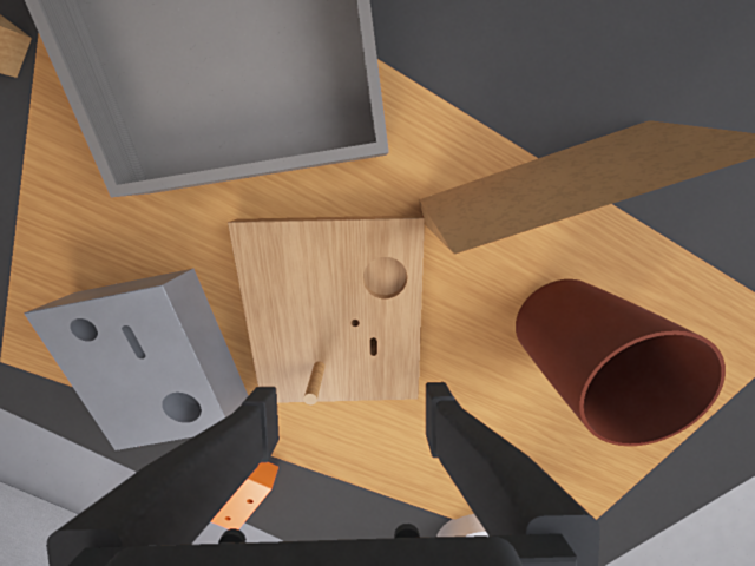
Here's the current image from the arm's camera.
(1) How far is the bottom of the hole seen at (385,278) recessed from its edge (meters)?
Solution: 0.008 m
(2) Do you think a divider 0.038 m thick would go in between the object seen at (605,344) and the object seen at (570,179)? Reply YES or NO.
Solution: YES
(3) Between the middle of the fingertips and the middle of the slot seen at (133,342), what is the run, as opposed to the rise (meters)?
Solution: 0.147 m
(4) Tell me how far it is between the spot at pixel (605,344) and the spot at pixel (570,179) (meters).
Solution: 0.088 m
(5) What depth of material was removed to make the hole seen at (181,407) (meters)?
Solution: 0.019 m
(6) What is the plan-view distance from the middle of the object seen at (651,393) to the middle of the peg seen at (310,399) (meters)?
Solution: 0.190 m
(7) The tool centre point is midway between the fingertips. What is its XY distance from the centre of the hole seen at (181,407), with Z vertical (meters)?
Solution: 0.140 m
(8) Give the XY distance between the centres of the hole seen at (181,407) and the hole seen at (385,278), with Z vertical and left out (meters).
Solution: 0.172 m
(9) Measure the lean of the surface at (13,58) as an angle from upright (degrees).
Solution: 0 degrees
